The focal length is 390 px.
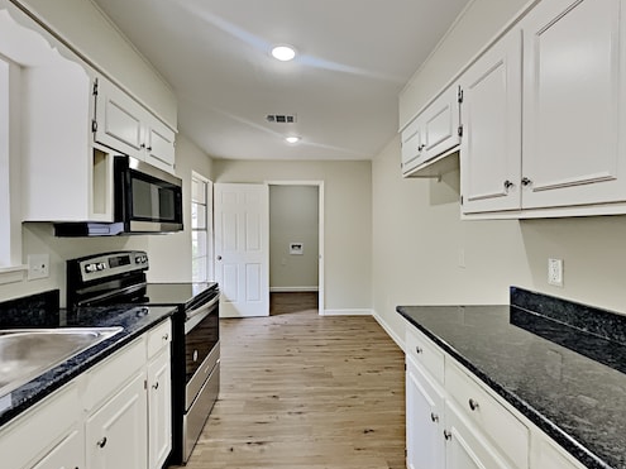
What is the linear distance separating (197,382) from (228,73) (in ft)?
6.82

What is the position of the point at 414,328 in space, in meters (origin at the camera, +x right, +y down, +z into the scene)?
(0.49, 0.46, 1.91)

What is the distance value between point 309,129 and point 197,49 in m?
1.95

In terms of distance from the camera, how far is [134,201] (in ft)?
6.86

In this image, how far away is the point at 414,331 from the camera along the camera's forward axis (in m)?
1.91

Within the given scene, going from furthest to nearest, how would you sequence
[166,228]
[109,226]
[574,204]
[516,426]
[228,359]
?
[228,359]
[166,228]
[109,226]
[574,204]
[516,426]

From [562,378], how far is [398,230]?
348 cm

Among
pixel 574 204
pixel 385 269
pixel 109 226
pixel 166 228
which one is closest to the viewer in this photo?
pixel 574 204

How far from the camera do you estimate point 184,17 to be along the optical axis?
203 centimetres

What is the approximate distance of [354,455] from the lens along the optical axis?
2.31m

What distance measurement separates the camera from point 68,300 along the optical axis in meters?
2.05

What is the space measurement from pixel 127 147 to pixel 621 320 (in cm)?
245

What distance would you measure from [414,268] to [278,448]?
2.23 metres

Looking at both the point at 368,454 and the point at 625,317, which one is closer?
the point at 625,317

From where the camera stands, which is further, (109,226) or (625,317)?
(109,226)

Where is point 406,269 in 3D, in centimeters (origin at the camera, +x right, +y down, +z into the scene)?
(102, 39, 426)

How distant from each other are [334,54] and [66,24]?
4.77ft

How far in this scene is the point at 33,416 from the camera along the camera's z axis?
3.42ft

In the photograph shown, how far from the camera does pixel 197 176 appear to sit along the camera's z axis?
517cm

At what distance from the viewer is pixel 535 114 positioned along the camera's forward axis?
1.37m

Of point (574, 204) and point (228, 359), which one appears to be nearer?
point (574, 204)

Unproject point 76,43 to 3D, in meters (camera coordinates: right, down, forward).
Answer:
(-1.08, -0.87, 1.79)

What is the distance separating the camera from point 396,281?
4.69m
